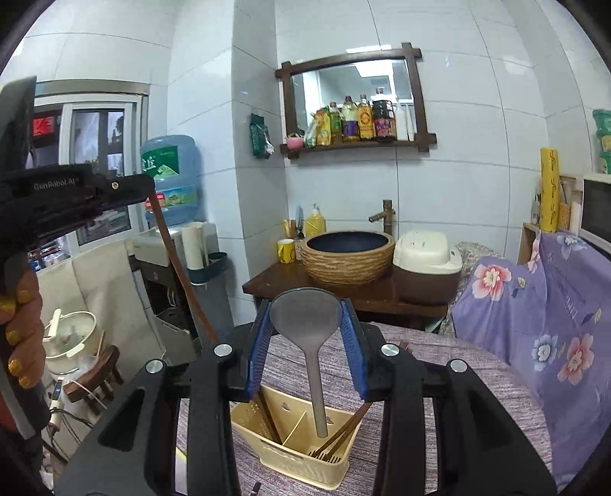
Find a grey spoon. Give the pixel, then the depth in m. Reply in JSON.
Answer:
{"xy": [307, 324], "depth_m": 0.121}

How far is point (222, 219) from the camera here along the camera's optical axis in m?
0.98

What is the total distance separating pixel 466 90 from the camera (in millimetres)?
728

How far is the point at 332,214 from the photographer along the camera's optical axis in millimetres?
1199

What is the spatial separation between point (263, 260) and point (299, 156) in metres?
0.57

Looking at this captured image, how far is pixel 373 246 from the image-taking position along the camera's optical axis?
1.00m

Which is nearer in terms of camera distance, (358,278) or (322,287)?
(358,278)

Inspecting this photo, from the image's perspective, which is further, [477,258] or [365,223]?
[365,223]

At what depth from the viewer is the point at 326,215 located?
3.980 feet

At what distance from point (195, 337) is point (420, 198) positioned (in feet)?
3.97

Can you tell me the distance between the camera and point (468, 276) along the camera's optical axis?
657 mm

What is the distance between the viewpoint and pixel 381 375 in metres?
0.07

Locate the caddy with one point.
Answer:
(290, 454)

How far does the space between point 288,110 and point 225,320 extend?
113.8 cm

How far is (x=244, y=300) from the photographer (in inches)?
41.88

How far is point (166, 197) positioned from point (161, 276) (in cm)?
32.9

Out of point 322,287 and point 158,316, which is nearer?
point 322,287

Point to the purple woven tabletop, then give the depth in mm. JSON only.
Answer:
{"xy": [474, 356], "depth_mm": 392}

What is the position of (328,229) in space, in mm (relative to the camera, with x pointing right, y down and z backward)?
(117, -89, -1230)

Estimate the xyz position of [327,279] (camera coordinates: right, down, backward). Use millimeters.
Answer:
(76, 119, -840)
